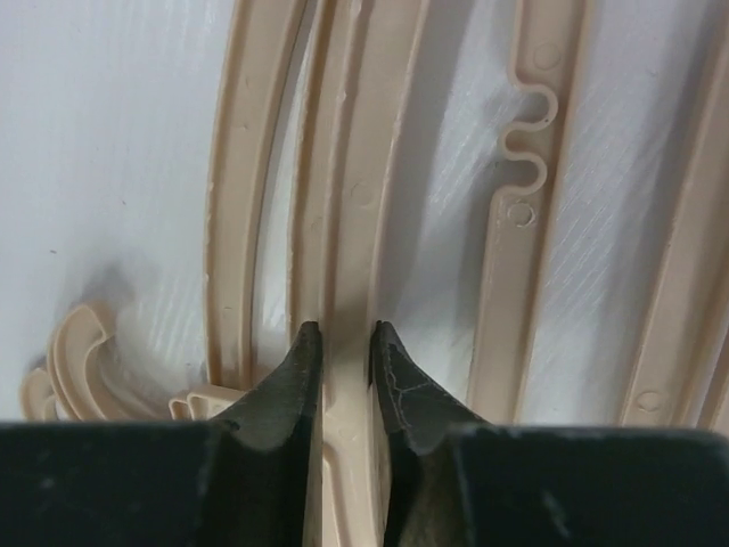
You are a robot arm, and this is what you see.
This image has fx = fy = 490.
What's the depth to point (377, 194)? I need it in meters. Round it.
That's 0.13 meters.

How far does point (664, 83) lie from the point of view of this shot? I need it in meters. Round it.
0.10 meters, roughly.

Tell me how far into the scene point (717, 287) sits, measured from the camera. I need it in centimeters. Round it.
About 11 centimeters.

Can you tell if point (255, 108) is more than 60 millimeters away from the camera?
Yep.

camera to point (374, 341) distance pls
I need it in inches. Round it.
Its depth is about 5 inches.

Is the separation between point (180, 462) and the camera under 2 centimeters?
Nope.

